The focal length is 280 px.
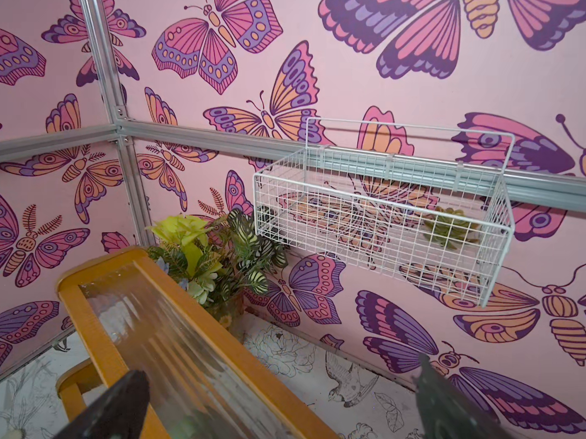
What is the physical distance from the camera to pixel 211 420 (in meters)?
0.210

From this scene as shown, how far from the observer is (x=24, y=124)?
0.535m

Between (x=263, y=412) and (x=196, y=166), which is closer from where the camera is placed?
(x=263, y=412)

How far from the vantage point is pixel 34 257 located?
1.938 ft

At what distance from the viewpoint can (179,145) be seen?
64.5cm

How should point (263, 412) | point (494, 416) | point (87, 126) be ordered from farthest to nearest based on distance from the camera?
point (87, 126) → point (494, 416) → point (263, 412)

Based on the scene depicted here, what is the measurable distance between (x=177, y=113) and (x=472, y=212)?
592mm

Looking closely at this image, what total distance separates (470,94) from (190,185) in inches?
22.55

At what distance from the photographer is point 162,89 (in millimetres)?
607

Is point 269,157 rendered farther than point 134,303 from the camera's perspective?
Yes

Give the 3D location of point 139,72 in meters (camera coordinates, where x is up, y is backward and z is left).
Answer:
(0.308, -0.617, 0.345)

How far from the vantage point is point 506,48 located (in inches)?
13.67

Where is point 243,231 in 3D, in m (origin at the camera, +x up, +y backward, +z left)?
(-0.019, -0.479, 0.087)

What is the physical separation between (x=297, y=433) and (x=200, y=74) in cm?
57.4

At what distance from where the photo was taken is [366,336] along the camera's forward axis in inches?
23.39

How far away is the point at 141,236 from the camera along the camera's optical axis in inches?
32.01

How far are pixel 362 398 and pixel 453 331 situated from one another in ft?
0.662

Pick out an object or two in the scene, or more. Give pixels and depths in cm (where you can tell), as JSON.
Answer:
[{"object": "plant", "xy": [215, 258], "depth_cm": 50.5}, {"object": "wire basket", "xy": [384, 215]}]
